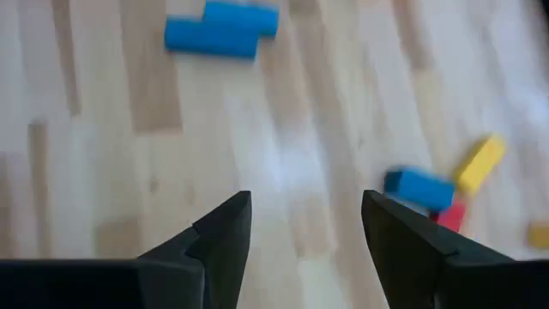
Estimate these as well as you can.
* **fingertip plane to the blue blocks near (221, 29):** 8 inches
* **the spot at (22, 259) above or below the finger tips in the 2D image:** Below
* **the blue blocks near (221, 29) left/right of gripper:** Left
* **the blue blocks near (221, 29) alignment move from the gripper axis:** Left by 3 inches / up by 3 inches
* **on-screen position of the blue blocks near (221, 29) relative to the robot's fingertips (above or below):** Above
